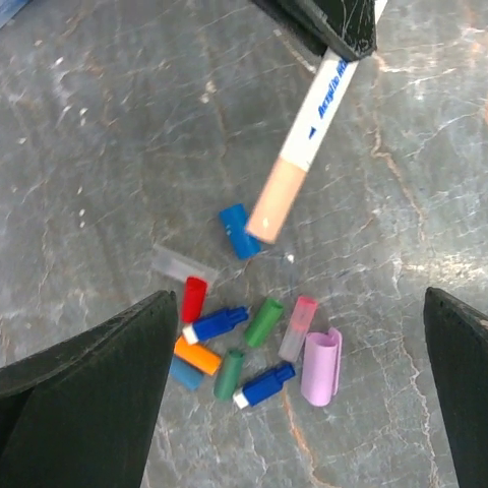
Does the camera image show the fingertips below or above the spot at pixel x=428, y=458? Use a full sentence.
In the camera image, the fingertips are above the spot at pixel x=428, y=458.
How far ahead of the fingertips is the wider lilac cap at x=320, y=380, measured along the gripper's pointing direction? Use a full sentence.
The forward offset of the wider lilac cap at x=320, y=380 from the gripper's fingertips along the tool axis is 2.2 cm.
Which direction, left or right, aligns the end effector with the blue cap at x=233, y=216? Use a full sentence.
Relative to the gripper, the blue cap at x=233, y=216 is on the left.
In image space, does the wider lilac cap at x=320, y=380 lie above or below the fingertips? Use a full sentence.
In the picture, the wider lilac cap at x=320, y=380 is below the fingertips.
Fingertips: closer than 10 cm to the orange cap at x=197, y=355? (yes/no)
No
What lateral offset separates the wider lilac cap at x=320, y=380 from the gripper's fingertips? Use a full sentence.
Relative to the jaws, the side-to-side position of the wider lilac cap at x=320, y=380 is 1.2 cm right.
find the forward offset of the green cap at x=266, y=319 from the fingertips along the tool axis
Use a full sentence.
Along where the gripper points, the separation between its tips and the green cap at x=266, y=319 is 5.4 cm.
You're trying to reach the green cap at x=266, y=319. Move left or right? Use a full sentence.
With respect to the fingers, the green cap at x=266, y=319 is located on the left.
